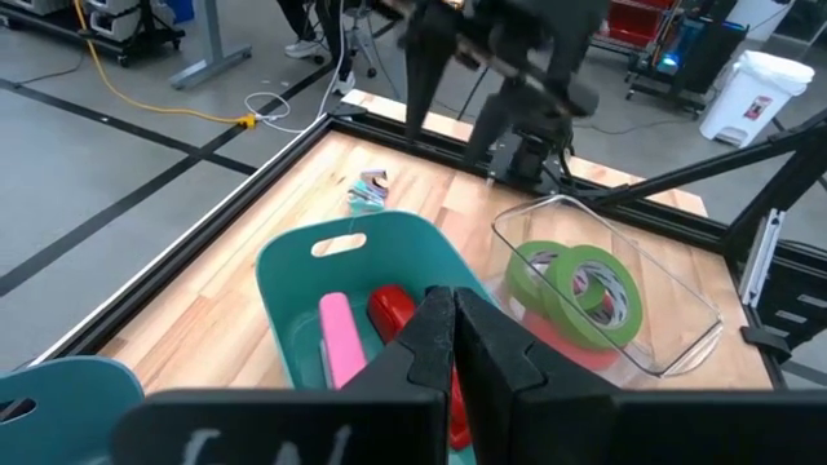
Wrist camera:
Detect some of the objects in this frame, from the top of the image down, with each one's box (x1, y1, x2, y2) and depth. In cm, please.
white trash bin: [700, 50, 814, 147], 298.9 cm
clear plastic container: [482, 195, 722, 388], 50.4 cm
teal plastic bin: [257, 212, 488, 389], 46.9 cm
green tape roll: [505, 240, 606, 313], 49.8 cm
green tape roll: [540, 245, 644, 349], 47.4 cm
pink eraser: [319, 293, 366, 389], 36.9 cm
teal plastic bin: [0, 356, 143, 465], 29.9 cm

